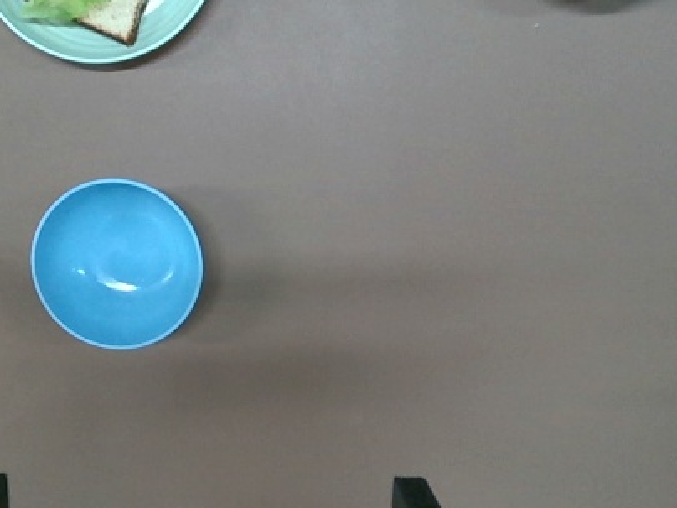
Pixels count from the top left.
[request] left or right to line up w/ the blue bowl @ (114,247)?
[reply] left
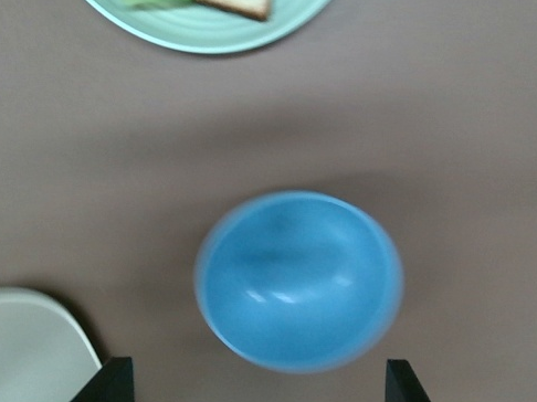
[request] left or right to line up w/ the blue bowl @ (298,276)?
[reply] right
